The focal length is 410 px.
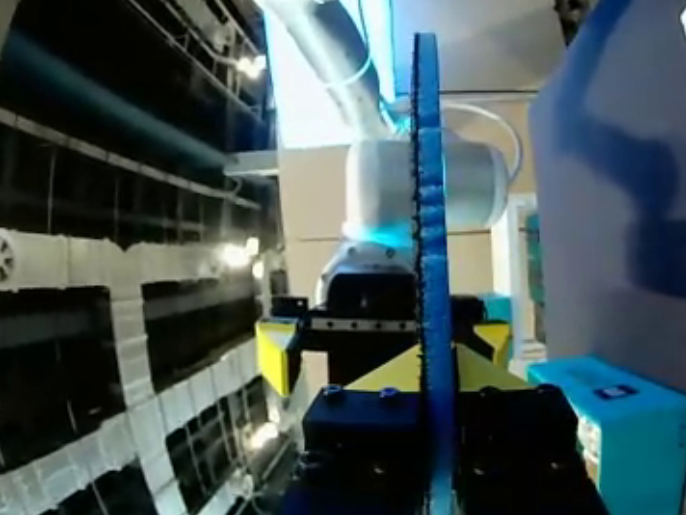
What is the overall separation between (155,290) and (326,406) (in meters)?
5.22

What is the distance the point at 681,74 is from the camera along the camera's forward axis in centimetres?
32.2

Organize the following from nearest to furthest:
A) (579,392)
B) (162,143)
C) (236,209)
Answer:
(579,392) → (162,143) → (236,209)

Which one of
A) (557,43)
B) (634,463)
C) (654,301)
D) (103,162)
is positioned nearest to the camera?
(634,463)

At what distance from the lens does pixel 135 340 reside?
4388mm

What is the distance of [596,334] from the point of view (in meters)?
0.66

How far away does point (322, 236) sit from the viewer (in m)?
2.42

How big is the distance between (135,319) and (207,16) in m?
3.96

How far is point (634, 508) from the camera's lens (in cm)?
35.2

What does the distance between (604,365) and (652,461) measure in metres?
0.27

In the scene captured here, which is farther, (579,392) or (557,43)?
(557,43)

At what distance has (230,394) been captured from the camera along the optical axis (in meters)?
6.12

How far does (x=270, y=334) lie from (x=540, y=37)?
257.3cm

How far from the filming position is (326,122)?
2143 mm

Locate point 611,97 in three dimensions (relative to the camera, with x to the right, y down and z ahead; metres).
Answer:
(0.429, -0.253, 0.516)

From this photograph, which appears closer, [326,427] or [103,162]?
[326,427]

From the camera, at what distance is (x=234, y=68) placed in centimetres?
556.8

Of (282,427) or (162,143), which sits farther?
(282,427)

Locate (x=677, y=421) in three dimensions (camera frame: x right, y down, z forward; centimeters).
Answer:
(38.6, 22.9, 34.9)

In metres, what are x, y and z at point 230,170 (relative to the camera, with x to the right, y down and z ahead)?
(-1.701, -1.203, 5.788)

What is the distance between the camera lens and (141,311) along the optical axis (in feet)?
14.77

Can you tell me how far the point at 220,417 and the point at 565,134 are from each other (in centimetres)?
624.4

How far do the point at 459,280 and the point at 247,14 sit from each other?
544.4 centimetres
